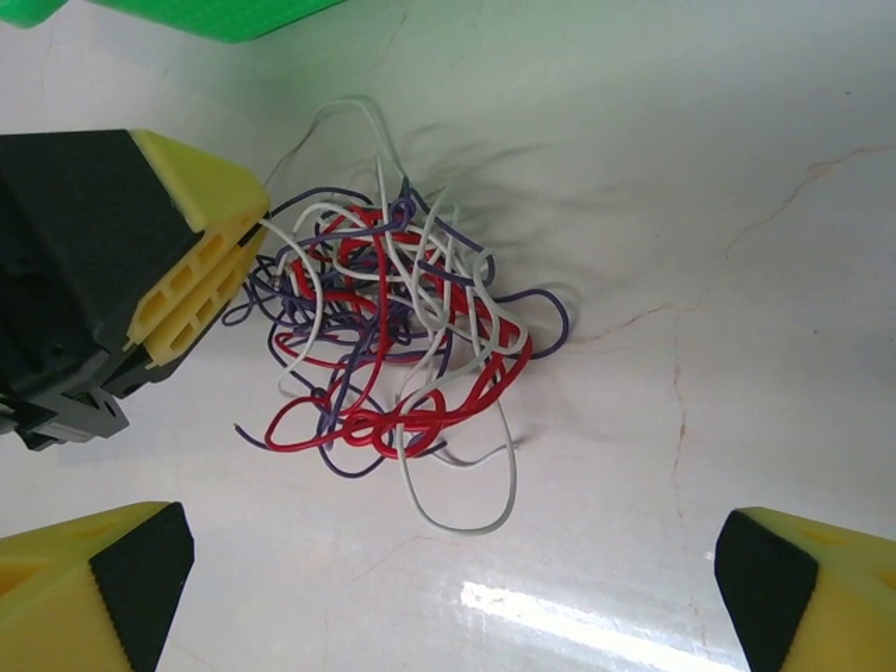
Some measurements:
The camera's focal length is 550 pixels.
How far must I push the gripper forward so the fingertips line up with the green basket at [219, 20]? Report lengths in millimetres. 205 mm
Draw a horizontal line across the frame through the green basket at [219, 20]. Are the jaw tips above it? No
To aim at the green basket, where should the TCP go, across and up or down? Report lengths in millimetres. Left 102 mm, up 89 mm
